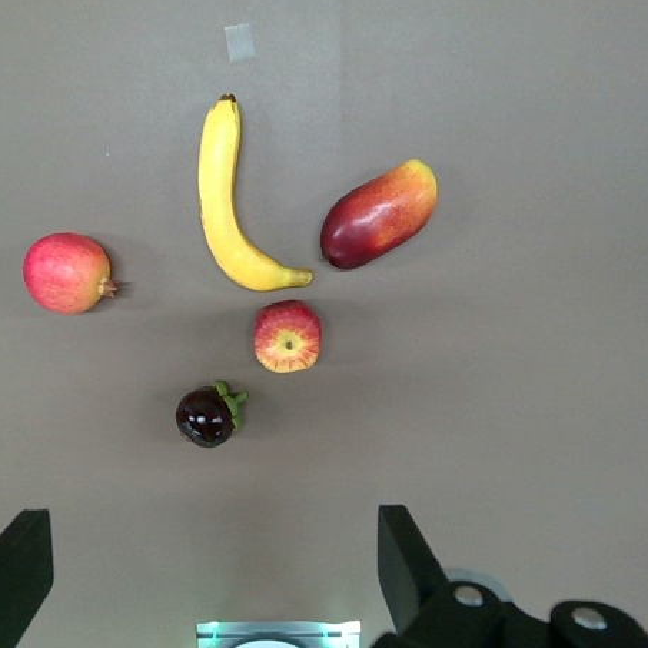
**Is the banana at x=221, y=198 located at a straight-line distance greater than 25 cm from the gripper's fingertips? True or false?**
True.

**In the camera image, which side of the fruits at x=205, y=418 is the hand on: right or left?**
Right.

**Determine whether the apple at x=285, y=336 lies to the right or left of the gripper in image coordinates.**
Right.

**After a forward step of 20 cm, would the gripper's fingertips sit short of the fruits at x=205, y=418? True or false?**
True.

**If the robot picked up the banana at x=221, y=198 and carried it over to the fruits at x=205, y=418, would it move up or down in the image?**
Down.

